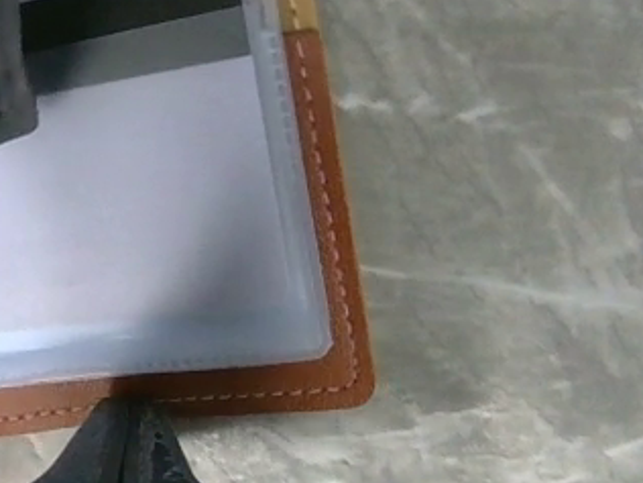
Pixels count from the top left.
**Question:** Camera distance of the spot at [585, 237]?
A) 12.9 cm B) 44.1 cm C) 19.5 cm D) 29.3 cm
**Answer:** A)

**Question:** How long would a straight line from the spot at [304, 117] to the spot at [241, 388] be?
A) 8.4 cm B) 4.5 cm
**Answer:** B)

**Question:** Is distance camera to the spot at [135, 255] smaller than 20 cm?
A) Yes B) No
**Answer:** A)

